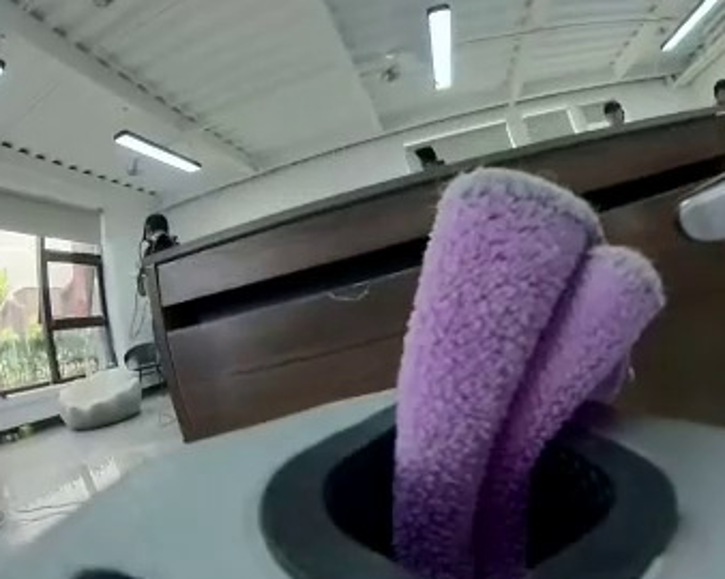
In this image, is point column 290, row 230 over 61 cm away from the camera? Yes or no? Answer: No.
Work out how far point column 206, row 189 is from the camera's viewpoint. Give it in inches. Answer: 184.3 in.
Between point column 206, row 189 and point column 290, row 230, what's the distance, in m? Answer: 5.078 m.
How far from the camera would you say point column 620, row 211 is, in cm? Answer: 26.4 cm.
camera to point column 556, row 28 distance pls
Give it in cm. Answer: 232.9 cm.
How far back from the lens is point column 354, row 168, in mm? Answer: 4322 mm.
